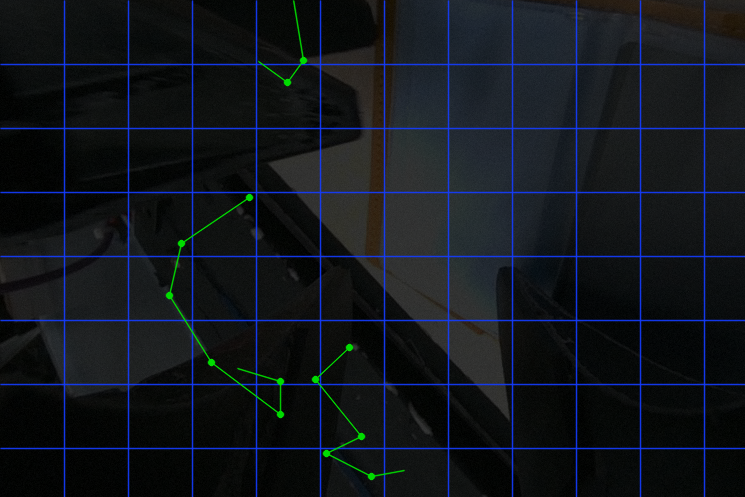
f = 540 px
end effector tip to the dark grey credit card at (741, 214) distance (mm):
80
